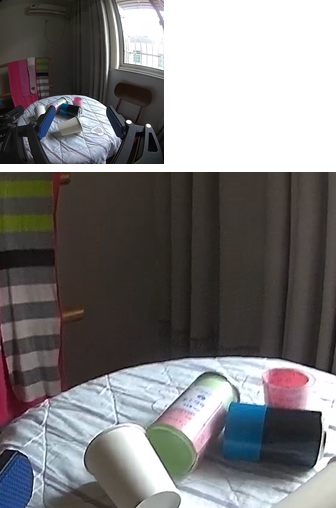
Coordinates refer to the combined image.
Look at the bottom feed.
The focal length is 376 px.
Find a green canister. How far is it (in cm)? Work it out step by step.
Position in the image: (191, 428)
Edges: (174, 402), (211, 440)
Span in pixels = sqrt((211 - 174)**2 + (440 - 402)**2) = 53 px
Actual span ~ 5.9 cm
Distance = focal length * actual span / span in pixels = 376 * 5.9 / 53 = 41.9 cm
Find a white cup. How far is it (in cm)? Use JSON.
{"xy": [133, 480], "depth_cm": 31.7}
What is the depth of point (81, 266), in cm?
149.0
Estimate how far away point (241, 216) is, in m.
1.179
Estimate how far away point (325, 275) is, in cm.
96.1
